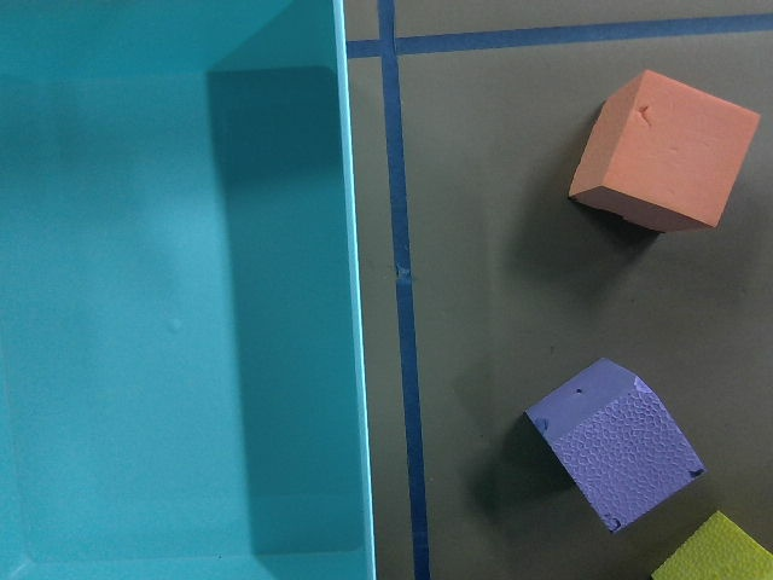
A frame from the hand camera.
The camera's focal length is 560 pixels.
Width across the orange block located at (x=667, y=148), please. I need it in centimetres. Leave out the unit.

7.8

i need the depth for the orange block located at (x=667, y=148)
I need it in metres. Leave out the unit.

0.280

